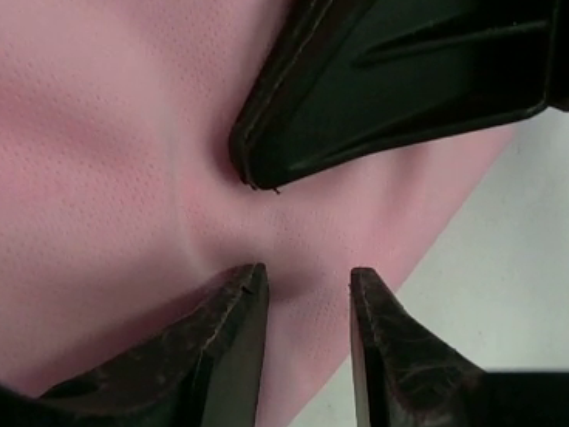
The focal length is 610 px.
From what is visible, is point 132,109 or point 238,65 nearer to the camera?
point 132,109

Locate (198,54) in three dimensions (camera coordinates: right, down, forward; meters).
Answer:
(-0.019, -0.035, 0.135)

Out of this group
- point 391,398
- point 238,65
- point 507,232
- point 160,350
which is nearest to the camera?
point 391,398

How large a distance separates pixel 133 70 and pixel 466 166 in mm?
139

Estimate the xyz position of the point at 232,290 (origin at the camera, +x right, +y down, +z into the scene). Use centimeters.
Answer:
(-1.0, 1.6, 12.6)

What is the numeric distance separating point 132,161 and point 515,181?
21.0cm

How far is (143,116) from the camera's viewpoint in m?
0.124

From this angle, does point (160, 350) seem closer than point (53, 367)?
Yes

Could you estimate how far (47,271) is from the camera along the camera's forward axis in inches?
4.45

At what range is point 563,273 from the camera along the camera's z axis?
326 mm

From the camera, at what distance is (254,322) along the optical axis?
13.2 centimetres

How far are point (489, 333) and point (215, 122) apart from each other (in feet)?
0.568

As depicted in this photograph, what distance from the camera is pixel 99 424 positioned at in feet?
0.160

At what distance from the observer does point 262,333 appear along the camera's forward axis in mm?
145

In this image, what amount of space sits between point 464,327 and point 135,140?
16.9 centimetres

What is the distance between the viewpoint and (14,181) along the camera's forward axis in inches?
4.32

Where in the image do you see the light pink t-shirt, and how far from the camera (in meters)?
(30, 67), 0.107 meters

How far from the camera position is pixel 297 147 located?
0.448ft
